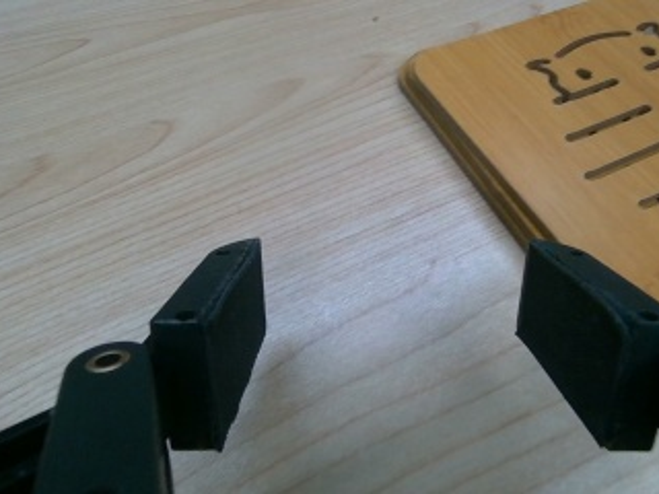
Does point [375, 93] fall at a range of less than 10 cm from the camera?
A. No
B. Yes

A.

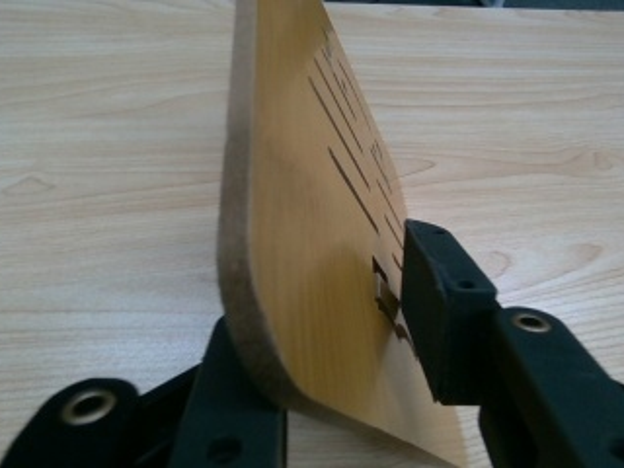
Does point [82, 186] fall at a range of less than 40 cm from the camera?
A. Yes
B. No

A.

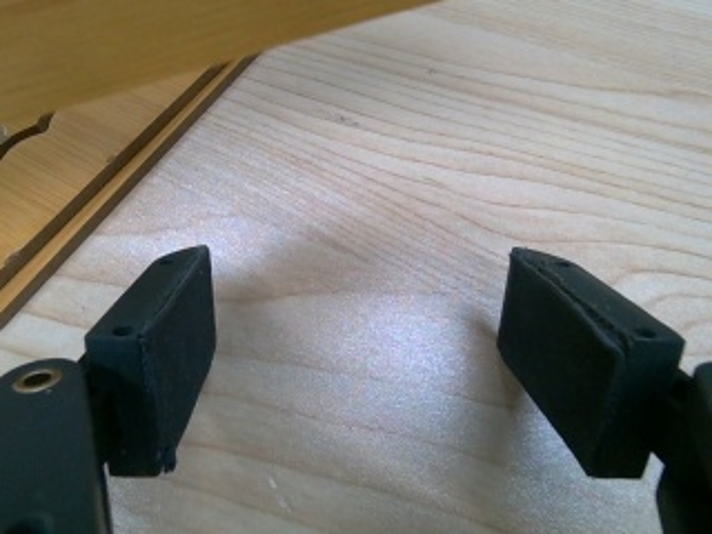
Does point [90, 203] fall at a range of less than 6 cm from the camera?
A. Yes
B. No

B.

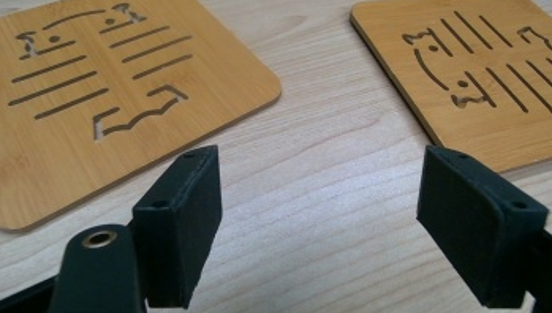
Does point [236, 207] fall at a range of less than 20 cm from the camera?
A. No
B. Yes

B.

